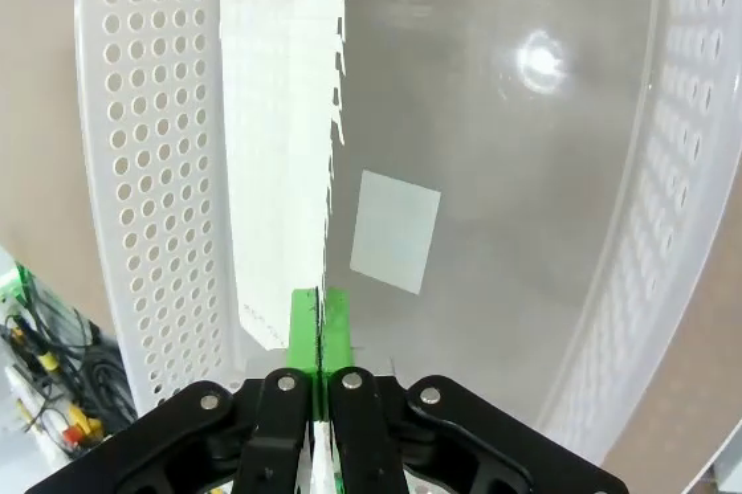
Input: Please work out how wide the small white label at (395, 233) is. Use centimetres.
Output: approx. 3.4cm
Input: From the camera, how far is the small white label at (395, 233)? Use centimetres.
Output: approx. 20.5cm
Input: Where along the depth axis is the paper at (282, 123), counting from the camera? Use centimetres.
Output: approx. 20.9cm
